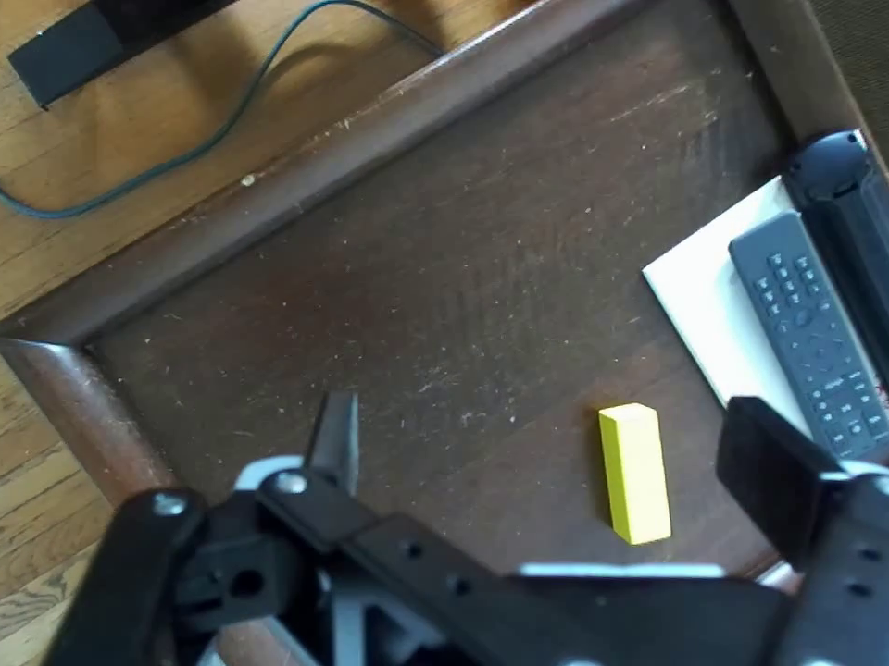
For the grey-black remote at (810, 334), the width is 4.9cm.
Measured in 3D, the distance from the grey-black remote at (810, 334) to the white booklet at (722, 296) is 5.6cm.
